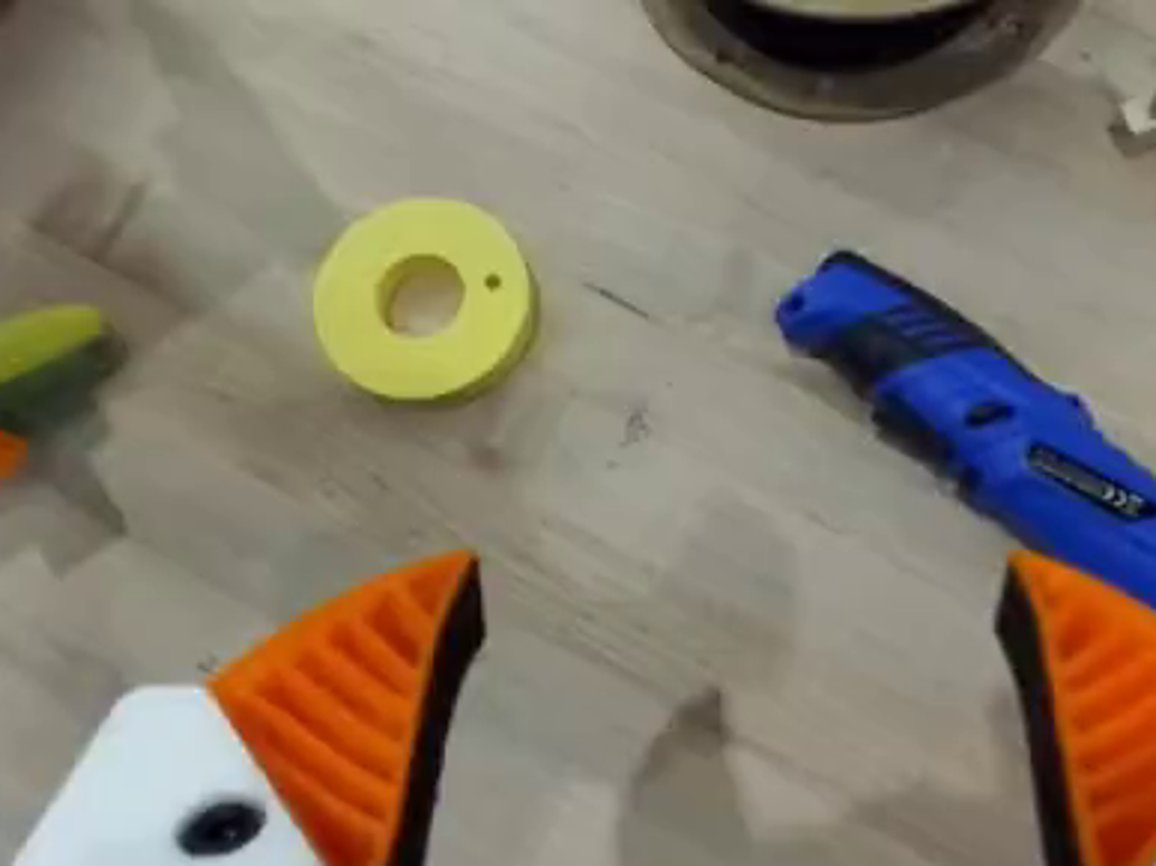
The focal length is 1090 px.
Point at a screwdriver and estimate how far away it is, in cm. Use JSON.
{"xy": [1020, 464], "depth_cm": 38.9}
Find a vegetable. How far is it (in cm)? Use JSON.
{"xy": [16, 356], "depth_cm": 43.2}
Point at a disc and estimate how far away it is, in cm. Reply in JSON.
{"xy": [425, 294], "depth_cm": 45.7}
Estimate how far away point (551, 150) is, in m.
0.47
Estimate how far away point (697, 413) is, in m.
0.44
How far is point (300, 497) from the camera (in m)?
0.44
